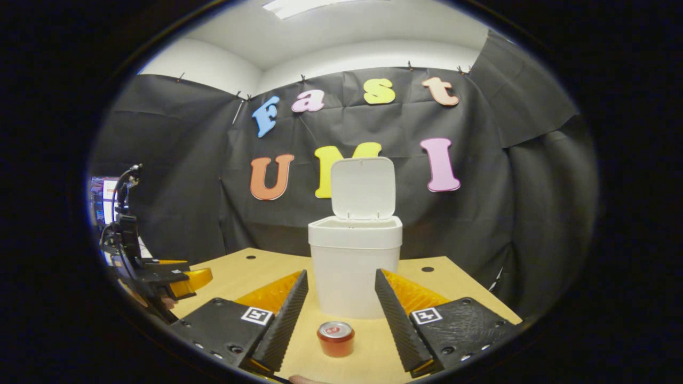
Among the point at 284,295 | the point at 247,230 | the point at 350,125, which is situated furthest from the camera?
the point at 247,230

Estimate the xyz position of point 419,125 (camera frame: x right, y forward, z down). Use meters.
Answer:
(0.406, 0.767, -0.439)

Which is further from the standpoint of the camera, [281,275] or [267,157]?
[267,157]

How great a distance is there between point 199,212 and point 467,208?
1531 millimetres

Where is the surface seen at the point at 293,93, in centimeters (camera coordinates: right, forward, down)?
(-36.6, 99.2, -86.8)

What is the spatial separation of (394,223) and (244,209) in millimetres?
934

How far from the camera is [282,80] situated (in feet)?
3.54

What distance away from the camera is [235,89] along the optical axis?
0.91 metres

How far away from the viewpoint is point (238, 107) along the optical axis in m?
1.01

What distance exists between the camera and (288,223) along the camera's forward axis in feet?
2.97

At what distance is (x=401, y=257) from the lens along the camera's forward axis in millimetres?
777

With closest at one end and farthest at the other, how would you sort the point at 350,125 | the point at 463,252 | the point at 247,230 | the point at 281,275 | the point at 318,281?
1. the point at 318,281
2. the point at 281,275
3. the point at 463,252
4. the point at 350,125
5. the point at 247,230

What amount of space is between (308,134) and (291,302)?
0.99 meters

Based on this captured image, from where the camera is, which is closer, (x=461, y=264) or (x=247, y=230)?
(x=461, y=264)

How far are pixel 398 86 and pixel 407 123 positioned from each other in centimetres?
33.9

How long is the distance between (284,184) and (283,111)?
1.953 ft

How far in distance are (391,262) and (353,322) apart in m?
0.24

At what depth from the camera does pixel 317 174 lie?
2.965 ft

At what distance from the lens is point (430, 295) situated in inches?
3.37

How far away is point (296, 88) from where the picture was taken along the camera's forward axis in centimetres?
99.4

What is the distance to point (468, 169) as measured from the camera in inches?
26.21

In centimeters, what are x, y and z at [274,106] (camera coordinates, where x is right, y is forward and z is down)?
(-49.5, 99.3, -74.3)
